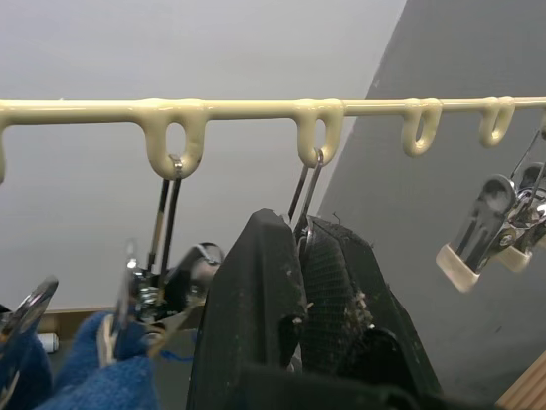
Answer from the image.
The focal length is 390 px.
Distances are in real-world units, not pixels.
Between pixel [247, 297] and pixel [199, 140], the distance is 0.058 meters.
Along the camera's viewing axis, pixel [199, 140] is 0.110 meters out.
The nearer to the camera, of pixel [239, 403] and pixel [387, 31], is pixel [239, 403].
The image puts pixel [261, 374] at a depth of 0.051 meters.
